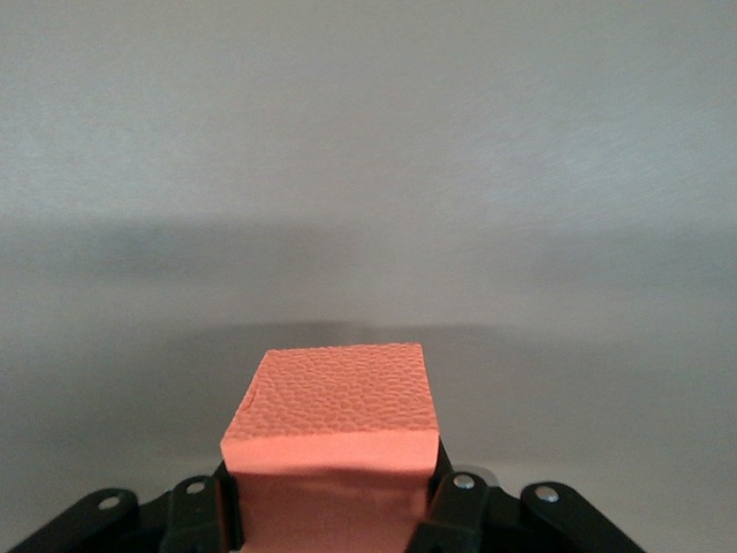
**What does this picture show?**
It shows an orange block with a textured top held between the black jaws of a gripper, in front of a plain grey surface.

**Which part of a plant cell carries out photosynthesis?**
The chloroplast

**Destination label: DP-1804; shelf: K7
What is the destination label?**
The destination label is DP-1804.

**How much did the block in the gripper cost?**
The photo can't tell me what the block cost.

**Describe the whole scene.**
A black gripper with visible metal screws reaches in from the bottom of the view, holding an orange block with a bumpy top face. Behind it is a plain grey surface with soft, darker shadowy bands and lighter patches. No other loose objects are in view.

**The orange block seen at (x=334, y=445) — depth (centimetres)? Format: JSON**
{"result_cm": 12.0}

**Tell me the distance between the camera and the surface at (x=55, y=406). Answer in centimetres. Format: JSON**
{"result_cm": 24.3}

